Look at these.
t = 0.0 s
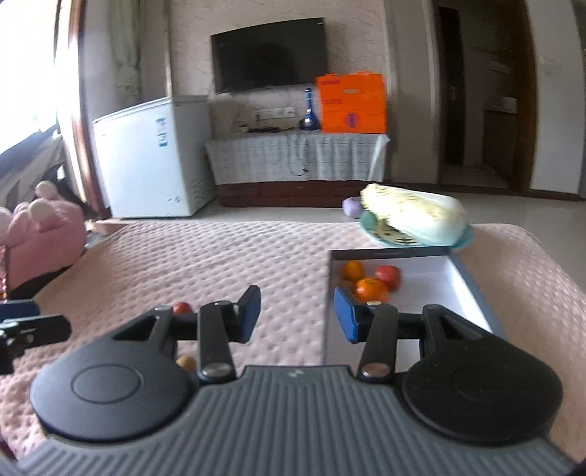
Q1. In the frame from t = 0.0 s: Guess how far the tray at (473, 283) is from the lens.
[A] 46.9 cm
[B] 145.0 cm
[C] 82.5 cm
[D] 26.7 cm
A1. D

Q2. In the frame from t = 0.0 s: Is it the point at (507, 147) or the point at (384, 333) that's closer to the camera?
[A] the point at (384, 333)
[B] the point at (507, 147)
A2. A

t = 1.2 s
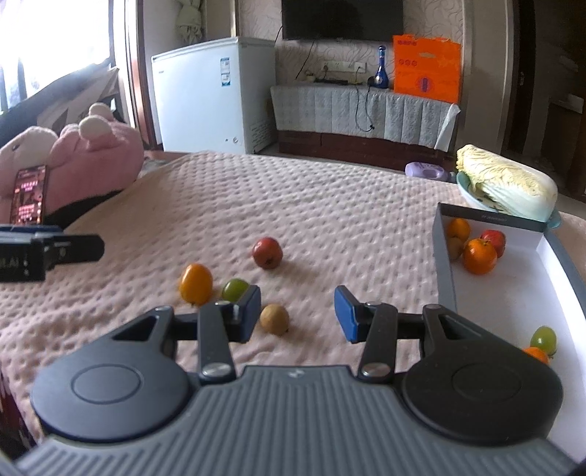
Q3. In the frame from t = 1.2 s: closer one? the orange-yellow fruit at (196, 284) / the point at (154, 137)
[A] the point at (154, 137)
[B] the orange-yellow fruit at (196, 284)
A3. B

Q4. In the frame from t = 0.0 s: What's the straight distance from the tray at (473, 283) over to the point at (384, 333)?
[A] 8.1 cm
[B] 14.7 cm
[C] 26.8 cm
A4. C

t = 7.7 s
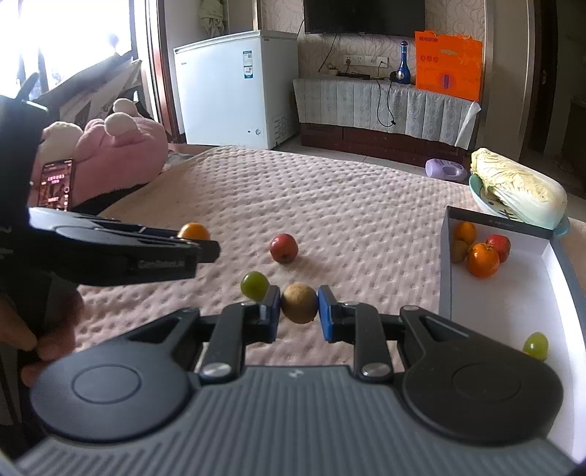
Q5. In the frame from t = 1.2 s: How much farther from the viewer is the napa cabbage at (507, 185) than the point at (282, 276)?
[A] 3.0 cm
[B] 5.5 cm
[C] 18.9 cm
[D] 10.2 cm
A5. B

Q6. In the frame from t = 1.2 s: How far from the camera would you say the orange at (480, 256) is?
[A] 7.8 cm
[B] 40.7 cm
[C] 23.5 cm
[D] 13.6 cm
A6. C

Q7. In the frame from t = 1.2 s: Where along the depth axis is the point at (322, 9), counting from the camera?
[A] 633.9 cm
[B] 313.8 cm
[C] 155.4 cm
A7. C

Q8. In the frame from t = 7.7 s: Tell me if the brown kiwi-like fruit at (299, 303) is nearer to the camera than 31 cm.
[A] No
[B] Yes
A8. B

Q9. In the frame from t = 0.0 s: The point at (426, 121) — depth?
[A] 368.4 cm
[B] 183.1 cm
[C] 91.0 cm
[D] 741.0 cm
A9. B

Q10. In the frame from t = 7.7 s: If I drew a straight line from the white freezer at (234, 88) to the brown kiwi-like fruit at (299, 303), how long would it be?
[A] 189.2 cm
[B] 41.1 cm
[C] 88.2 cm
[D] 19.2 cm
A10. A

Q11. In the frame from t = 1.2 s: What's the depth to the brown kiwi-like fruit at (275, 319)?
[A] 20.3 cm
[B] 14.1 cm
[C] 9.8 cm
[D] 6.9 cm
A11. A

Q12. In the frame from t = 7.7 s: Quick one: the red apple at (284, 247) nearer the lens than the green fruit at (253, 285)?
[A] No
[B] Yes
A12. A

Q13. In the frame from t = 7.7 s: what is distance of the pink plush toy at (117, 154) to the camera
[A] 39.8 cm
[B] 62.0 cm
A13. A

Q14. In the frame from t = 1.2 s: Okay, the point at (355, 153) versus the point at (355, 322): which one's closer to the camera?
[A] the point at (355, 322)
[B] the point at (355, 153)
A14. A

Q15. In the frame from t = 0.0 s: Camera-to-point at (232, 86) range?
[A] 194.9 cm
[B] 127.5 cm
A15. A

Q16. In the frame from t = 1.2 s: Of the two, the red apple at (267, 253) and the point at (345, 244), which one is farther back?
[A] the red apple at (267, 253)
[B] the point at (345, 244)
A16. B

